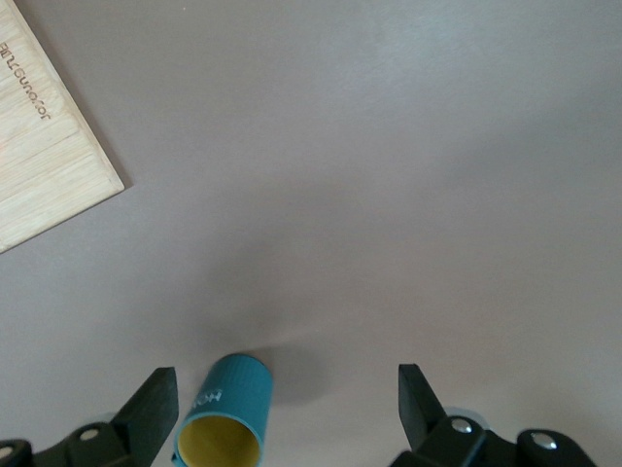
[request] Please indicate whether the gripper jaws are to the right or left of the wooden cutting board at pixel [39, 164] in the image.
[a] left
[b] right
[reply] b
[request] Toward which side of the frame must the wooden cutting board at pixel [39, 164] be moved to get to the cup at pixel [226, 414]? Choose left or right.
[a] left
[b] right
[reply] b
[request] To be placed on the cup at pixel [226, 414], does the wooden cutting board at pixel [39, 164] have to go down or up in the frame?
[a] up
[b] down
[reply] b
